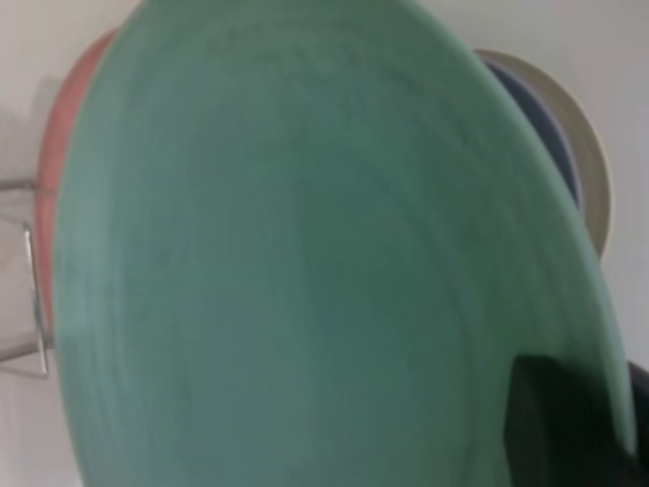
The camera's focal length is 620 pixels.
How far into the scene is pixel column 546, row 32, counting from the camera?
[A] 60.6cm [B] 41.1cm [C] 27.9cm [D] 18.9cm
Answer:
B
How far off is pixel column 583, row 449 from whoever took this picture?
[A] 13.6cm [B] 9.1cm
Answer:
B
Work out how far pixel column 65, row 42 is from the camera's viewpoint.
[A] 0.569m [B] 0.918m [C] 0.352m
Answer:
C
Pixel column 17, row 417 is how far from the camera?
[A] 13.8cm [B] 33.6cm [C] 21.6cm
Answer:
B
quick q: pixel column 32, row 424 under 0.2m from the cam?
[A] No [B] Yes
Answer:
A
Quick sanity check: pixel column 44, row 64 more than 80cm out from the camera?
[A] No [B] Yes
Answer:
A
